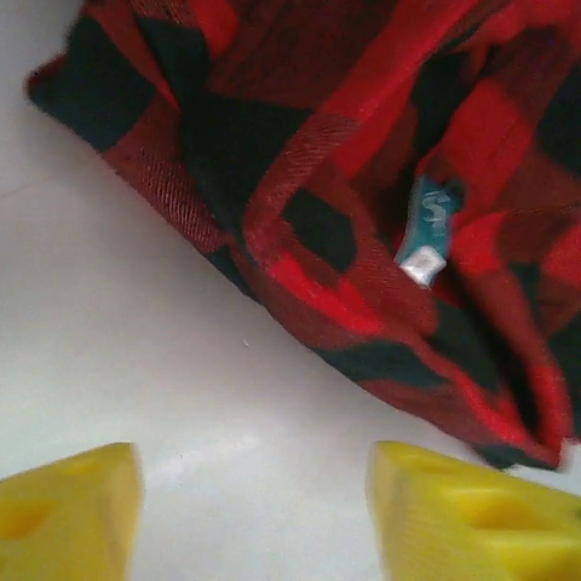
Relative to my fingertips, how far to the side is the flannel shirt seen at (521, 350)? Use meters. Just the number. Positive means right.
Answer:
0.095
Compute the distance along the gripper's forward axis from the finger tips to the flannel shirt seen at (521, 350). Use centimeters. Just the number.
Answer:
7.2
